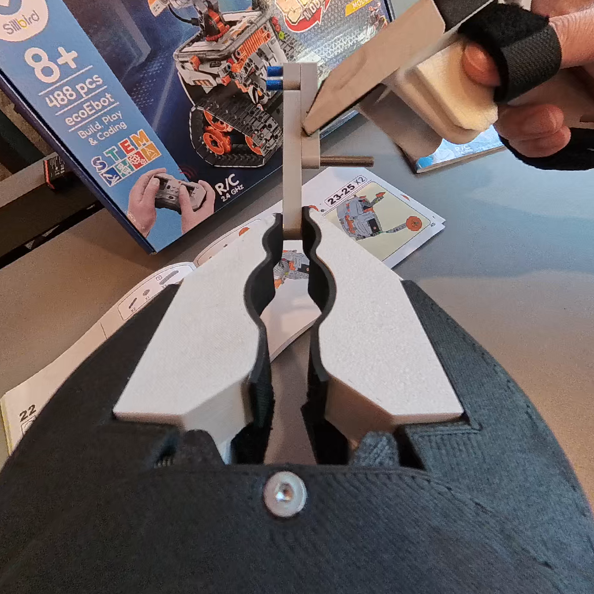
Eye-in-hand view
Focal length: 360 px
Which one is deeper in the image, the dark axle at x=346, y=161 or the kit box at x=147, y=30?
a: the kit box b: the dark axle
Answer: a: the kit box
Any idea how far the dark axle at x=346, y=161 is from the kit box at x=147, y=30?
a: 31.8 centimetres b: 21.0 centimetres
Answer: b: 21.0 centimetres
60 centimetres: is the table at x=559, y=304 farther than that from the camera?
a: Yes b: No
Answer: b: No
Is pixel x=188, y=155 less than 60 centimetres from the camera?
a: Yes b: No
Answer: a: Yes
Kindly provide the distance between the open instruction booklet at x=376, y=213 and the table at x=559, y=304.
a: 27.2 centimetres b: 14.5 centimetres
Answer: b: 14.5 centimetres
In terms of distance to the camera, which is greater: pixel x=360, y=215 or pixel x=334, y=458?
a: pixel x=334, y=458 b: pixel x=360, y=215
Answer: b: pixel x=360, y=215
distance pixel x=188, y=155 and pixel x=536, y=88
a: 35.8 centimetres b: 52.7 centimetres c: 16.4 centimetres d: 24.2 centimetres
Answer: d: 24.2 centimetres
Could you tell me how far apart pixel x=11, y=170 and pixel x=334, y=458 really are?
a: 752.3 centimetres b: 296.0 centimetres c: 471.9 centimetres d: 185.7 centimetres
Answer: d: 185.7 centimetres
